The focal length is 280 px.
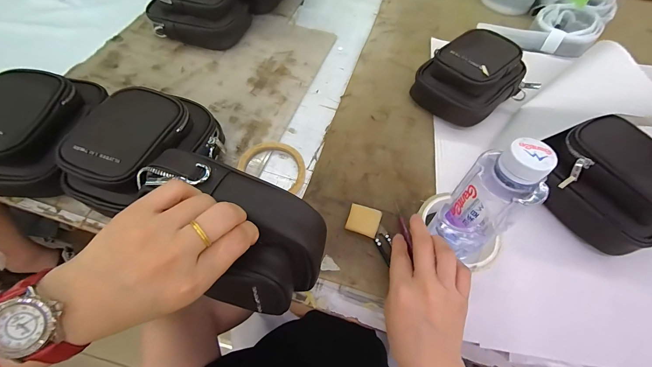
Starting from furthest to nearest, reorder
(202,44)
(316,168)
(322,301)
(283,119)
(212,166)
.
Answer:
(202,44)
(283,119)
(316,168)
(322,301)
(212,166)

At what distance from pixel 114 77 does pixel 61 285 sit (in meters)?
0.451

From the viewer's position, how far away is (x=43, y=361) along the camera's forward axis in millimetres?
162

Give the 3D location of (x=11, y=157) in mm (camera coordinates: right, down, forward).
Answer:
(-341, -28, 303)

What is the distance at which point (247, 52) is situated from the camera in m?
0.536

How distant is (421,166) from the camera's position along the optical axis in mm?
409

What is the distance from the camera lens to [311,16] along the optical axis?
619 millimetres

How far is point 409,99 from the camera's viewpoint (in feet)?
1.574

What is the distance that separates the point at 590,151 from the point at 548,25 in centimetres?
36.4

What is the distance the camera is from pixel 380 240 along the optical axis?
34.3 cm

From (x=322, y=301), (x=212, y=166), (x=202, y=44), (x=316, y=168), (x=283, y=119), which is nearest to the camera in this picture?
(x=212, y=166)

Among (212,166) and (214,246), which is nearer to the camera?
(214,246)

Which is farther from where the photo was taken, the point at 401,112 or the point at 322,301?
the point at 401,112

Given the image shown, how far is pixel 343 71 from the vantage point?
1.755 ft

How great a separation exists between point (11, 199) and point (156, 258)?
1.142 ft

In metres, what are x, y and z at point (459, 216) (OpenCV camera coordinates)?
(0.122, 0.030, 0.257)

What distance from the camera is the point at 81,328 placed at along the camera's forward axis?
0.164m

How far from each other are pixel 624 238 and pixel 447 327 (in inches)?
9.80

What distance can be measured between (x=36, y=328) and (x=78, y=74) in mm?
501

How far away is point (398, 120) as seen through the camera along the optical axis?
1.493ft

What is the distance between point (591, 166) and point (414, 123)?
22.2 cm

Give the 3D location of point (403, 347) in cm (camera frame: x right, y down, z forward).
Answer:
(7.1, 14.9, 25.6)

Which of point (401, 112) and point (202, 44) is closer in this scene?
point (401, 112)
